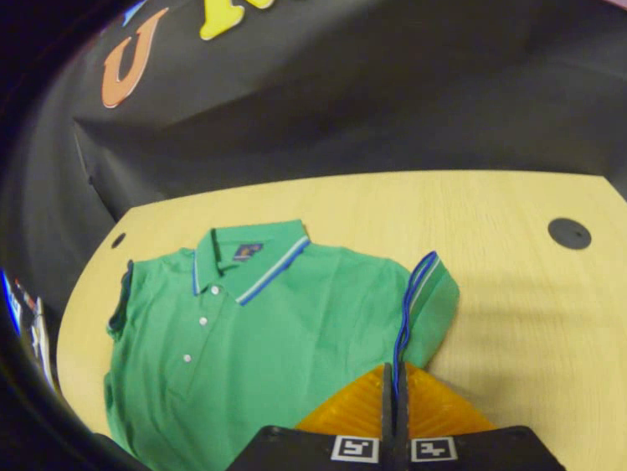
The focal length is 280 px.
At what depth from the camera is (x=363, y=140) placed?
0.394 meters

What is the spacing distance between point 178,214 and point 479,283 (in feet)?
1.735

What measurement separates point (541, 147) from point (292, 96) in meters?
0.374

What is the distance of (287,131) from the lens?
43.0 cm

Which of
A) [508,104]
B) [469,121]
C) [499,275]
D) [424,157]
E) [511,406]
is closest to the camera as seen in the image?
[511,406]

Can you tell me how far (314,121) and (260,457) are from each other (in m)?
0.440

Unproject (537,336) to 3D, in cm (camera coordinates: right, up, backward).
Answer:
(15.8, -8.1, -13.7)

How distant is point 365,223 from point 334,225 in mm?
36

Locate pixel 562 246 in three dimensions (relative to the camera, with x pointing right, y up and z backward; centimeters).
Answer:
(23.6, -0.4, -18.5)

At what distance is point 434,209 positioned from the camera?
288 millimetres

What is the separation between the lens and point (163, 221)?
1.675ft

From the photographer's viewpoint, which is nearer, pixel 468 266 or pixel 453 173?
pixel 468 266

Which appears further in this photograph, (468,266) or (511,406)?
(468,266)

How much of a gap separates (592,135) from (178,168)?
793 millimetres

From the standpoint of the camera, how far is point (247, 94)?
1.290 ft

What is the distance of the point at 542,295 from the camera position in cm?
15.9

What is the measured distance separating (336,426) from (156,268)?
374 mm

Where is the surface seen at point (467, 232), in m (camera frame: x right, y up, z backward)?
(0.152, 0.007, -0.244)

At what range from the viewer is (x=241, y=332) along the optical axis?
9.27 inches

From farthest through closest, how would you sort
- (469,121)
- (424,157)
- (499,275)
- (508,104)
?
(424,157) → (469,121) → (508,104) → (499,275)

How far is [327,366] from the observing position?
0.185m

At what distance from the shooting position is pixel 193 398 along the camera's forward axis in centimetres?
18.9

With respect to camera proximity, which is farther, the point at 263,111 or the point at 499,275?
the point at 263,111
